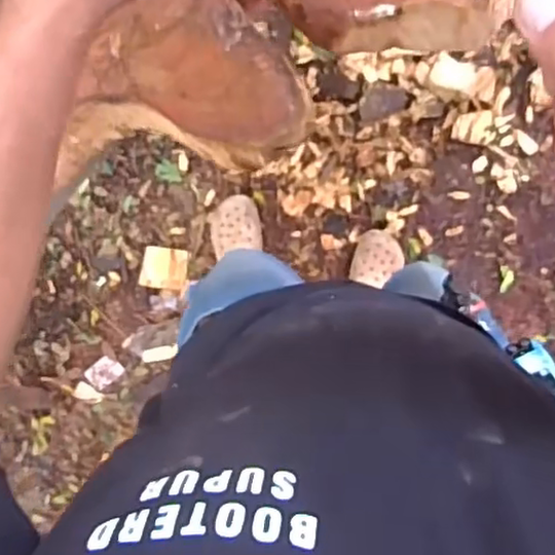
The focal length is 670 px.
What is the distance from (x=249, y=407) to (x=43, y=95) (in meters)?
0.193

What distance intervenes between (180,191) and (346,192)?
0.379 meters

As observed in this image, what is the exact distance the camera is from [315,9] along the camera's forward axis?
0.532 meters

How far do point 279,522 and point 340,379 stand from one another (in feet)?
0.340

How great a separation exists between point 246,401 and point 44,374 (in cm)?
135.1

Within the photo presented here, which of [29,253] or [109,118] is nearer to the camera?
[29,253]

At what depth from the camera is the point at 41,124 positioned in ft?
1.144

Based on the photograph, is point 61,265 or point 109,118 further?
point 61,265

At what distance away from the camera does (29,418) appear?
160.0cm

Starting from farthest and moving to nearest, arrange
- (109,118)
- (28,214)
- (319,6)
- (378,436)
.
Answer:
(109,118) → (319,6) → (28,214) → (378,436)

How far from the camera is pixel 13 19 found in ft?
1.094

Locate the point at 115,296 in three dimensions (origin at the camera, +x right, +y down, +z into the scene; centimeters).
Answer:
(-37.3, 4.3, 155.0)

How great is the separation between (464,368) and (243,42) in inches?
12.63

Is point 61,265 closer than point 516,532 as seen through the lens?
No

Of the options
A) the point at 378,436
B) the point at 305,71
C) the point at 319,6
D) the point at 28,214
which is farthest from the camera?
the point at 305,71

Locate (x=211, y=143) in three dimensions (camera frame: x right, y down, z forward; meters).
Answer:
(-0.055, -0.111, 0.547)

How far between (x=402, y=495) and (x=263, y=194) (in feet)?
4.056

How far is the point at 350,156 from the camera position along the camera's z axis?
4.732ft

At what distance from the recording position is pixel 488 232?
4.771 feet

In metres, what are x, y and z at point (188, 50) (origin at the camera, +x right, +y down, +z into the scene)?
(-0.072, -0.184, 0.538)

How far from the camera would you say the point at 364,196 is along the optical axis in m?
1.460

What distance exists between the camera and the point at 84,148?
2.011 ft

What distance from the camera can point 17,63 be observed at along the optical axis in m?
0.333
